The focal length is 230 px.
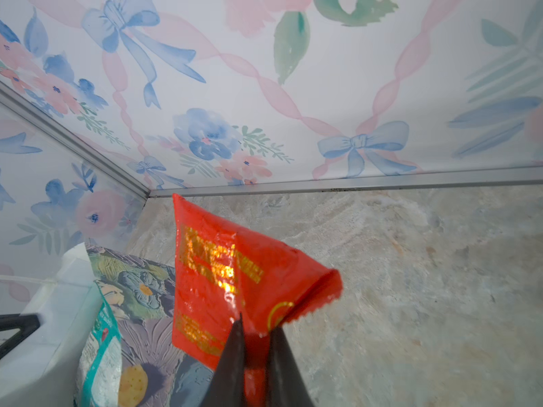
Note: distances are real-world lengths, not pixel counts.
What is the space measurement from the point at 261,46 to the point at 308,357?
42.5 centimetres

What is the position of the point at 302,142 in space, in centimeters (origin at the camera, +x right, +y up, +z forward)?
(5.6, 10.7, 43.7)

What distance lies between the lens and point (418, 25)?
10.20 inches

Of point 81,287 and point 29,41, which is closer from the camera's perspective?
point 81,287

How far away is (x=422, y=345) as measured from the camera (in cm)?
30.8

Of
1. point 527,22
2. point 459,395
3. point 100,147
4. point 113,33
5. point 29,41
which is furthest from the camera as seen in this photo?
point 100,147

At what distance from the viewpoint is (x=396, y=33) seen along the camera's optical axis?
269mm

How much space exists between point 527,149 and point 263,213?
0.429 metres

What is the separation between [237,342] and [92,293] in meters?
0.309

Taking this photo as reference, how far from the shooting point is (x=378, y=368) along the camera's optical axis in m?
0.313

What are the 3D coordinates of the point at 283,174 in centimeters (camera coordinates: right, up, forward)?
(2.4, 6.2, 52.9)

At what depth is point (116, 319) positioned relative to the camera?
185mm

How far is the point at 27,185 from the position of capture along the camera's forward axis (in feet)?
1.690

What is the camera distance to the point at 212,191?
627mm

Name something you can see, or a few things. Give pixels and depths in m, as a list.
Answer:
- small red-orange snack packet (228,282): 0.091 m

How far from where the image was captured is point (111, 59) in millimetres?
368

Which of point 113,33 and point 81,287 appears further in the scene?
point 113,33

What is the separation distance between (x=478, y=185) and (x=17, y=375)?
2.147ft
